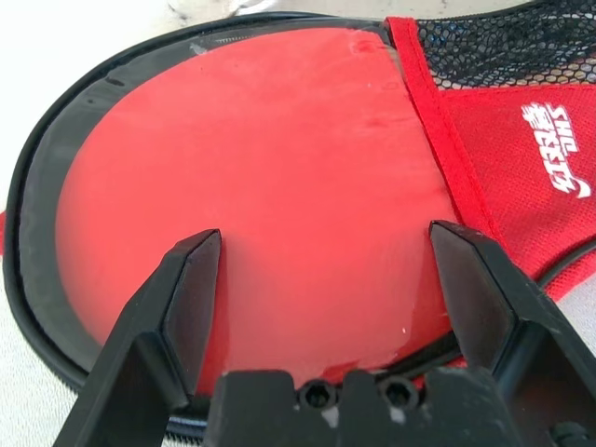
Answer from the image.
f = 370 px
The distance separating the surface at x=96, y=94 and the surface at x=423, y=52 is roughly 6 inches.
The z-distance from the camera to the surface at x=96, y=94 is 6 inches.
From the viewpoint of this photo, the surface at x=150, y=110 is 6 inches away.
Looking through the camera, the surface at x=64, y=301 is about 5 inches away.
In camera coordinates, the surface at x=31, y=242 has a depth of 5 inches.
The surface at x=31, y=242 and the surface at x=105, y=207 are 1 inch apart.
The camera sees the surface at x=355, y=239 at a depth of 5 inches.
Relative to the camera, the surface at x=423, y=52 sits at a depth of 6 inches.
